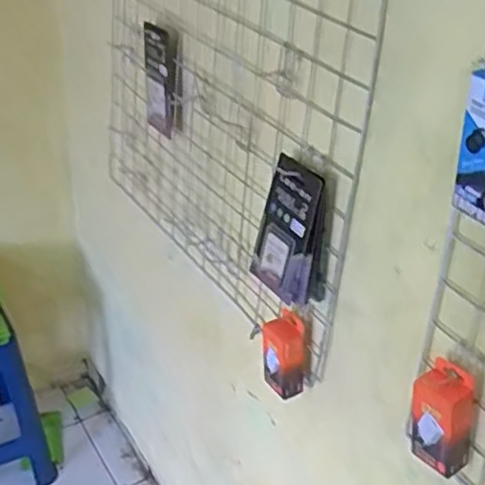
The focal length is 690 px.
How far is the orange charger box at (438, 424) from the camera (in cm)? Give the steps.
Endpoints: (446, 359), (441, 474)
Actual size ≈ 12.7 cm
Size in pixels = √((446 − 441)² + (474 − 359)²) = 115 px
Distance = focal length × actual size / size in pixels = 690 × 12.7 / 115 = 76.2 cm
